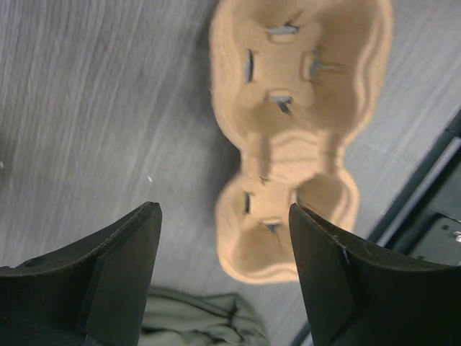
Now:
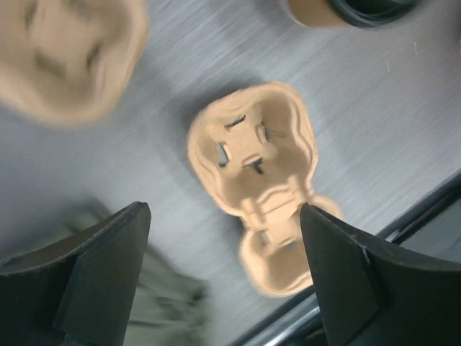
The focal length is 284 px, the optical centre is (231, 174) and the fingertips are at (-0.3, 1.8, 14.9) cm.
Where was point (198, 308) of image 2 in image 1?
[237, 320]
